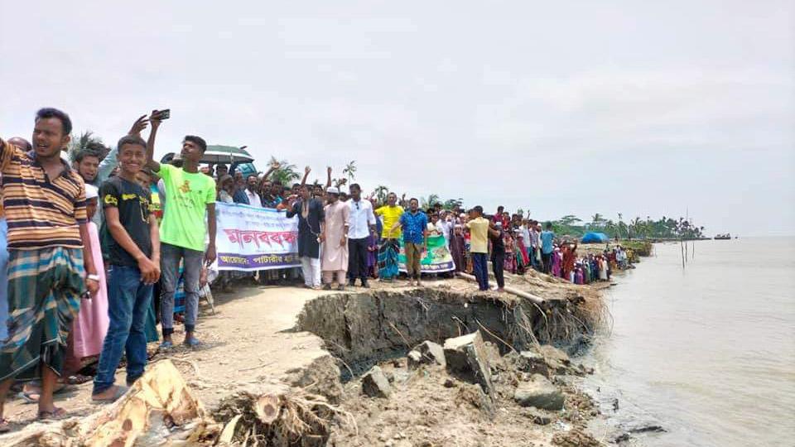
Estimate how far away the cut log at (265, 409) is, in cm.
280.7
